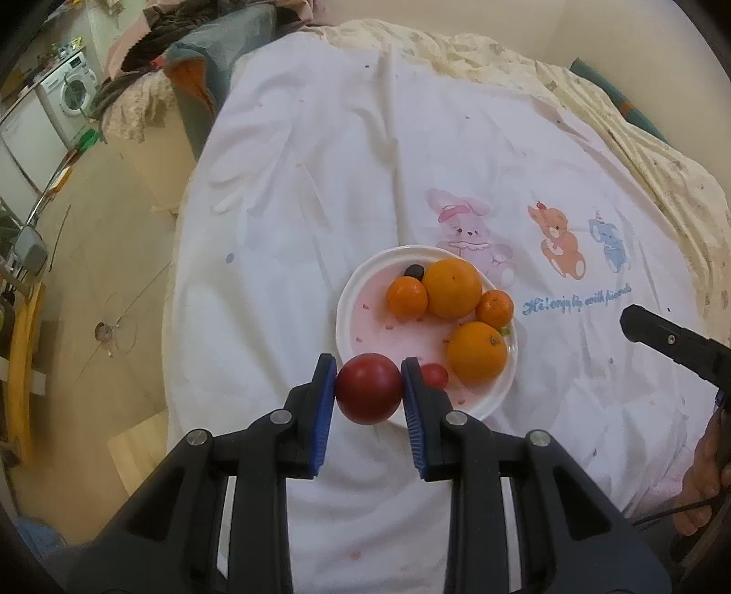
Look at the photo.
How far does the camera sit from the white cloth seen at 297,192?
0.319 metres
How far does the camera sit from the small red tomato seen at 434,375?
0.247 metres
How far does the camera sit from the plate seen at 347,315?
0.262 metres
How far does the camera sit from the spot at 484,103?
0.513 metres
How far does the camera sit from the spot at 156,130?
0.455 metres
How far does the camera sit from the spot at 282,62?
0.362 metres
